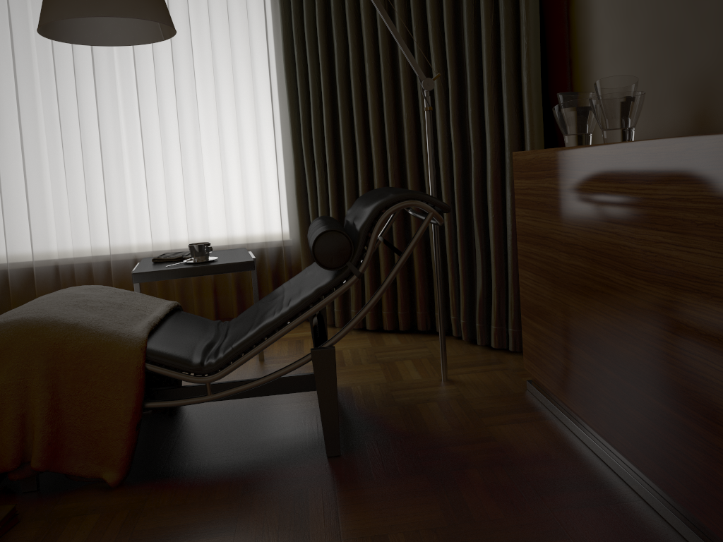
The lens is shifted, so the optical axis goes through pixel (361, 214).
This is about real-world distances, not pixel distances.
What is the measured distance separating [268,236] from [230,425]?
1582mm

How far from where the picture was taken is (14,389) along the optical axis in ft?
5.87

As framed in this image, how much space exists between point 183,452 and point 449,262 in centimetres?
153

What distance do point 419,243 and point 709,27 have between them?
168 centimetres

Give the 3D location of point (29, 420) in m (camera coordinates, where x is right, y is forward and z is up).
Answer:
(-0.96, 1.80, -0.59)

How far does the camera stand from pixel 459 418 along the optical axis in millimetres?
2136

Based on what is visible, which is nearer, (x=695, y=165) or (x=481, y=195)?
(x=695, y=165)

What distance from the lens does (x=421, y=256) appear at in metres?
3.18

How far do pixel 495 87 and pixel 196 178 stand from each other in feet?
5.95

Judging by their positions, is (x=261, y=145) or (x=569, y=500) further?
(x=261, y=145)

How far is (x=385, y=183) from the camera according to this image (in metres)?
3.23

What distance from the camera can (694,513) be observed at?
52.6 inches

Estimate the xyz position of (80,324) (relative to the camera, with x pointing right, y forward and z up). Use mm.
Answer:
(-840, 1868, -328)

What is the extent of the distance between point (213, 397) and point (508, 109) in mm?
1693

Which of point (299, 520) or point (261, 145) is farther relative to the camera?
point (261, 145)

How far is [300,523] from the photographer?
1.57 metres

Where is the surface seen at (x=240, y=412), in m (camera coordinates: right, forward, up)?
(-0.45, 2.34, -0.74)

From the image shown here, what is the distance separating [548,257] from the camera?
2021 mm

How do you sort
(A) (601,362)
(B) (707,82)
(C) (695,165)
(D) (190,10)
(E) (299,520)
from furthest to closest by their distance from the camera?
(D) (190,10) → (B) (707,82) → (A) (601,362) → (E) (299,520) → (C) (695,165)

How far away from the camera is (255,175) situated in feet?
12.1

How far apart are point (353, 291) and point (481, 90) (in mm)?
1249

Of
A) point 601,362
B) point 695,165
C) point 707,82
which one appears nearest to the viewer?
point 695,165

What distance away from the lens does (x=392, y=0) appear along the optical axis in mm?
3147
